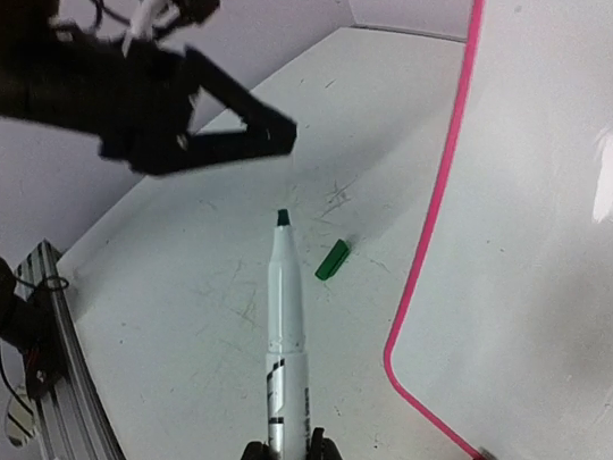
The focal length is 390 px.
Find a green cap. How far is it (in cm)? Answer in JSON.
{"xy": [332, 260], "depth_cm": 36.0}
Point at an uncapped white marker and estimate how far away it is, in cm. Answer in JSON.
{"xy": [285, 340], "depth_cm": 8.6}
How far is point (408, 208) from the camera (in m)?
0.367
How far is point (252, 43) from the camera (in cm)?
64.7
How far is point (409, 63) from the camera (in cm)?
52.4
